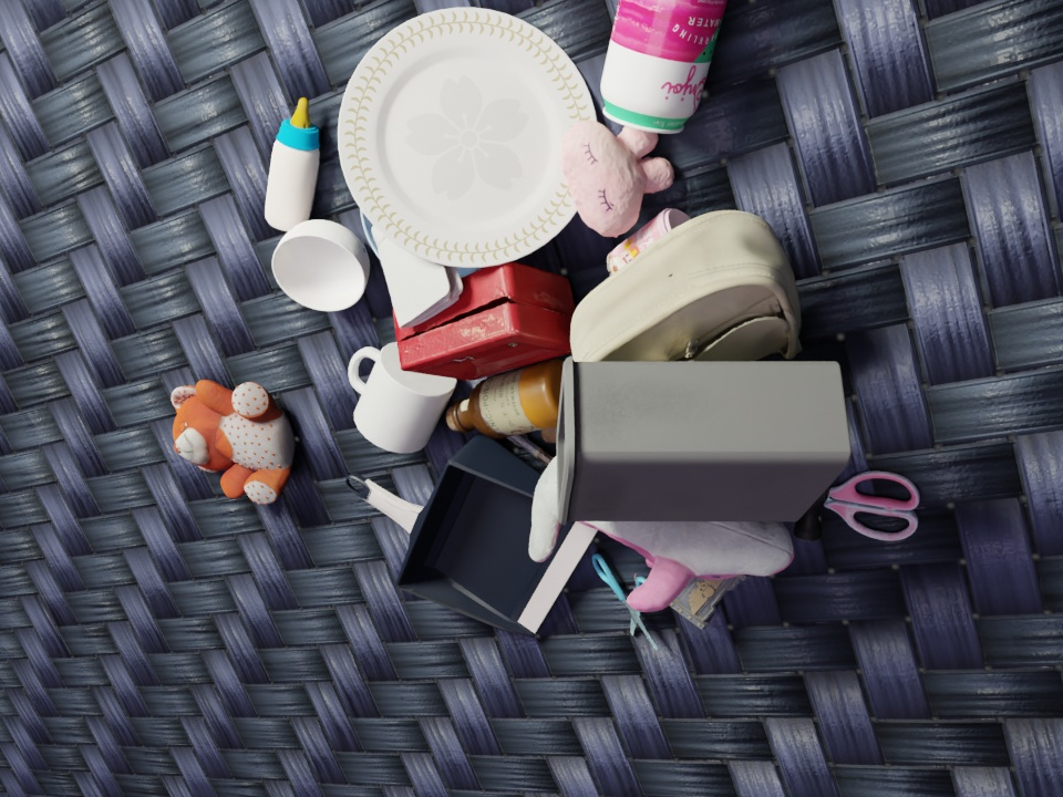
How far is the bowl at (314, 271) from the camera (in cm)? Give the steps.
Edges: (271, 265), (370, 265)
True span parallel to the image plane ≈ 11.0 cm
Apparent span = 370 - 271 = 99 px
Focal length ≈ 1020 px
Distance = focal length · true span / apparent span = 1020 · 11.0 / 99 = 113.3 cm
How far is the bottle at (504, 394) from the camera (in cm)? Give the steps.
Edges: (447, 410), (559, 401)
True span parallel to the image plane ≈ 12.1 cm
Apparent span = √((559 - 447)² + (410 - 401)²) = 112 px
Distance = focal length · true span / apparent span = 1020 · 12.1 / 112 = 110.2 cm
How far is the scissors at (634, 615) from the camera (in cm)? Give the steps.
Edges: (600, 552), (653, 649)
True span parallel to the image plane ≈ 12.5 cm
Apparent span = √((653 - 600)² + (649 - 552)²) = 111 px
Distance = focal length · true span / apparent span = 1020 · 12.5 / 111 = 114.9 cm
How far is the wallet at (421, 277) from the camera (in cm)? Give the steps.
Edges: (376, 226), (404, 327)
True span parallel to the image plane ≈ 10.2 cm
Apparent span = √((404 - 376)² + (327 - 226)²) = 105 px
Distance = focal length · true span / apparent span = 1020 · 10.2 / 105 = 99.1 cm
